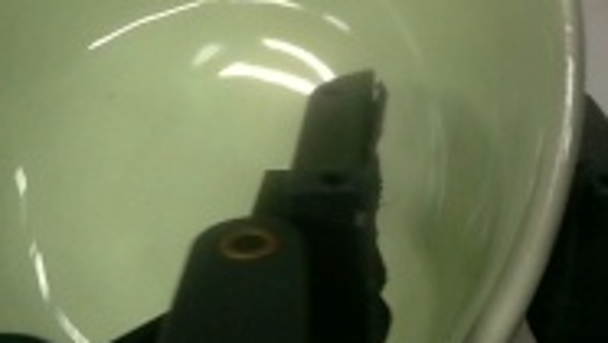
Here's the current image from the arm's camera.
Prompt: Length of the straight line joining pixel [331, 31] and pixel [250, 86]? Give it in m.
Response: 0.025

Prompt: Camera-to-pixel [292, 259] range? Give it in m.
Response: 0.070

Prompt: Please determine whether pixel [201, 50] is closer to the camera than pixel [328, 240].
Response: No.

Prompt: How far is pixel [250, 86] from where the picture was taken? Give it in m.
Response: 0.165

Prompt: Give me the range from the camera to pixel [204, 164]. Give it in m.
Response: 0.167

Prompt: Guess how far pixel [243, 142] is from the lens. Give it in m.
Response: 0.164

